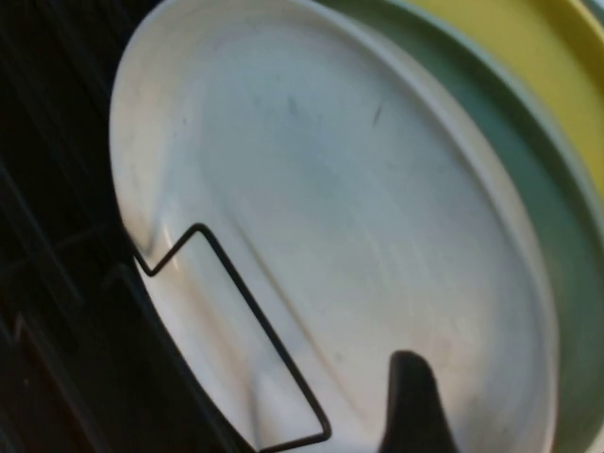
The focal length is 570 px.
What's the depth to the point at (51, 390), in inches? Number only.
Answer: 10.4
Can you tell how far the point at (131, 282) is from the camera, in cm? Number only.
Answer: 29.5
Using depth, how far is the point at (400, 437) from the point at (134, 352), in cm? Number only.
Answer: 22.6
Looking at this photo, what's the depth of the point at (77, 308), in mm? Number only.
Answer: 281
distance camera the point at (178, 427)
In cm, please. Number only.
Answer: 28.2
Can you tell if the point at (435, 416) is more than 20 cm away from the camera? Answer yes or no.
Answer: no
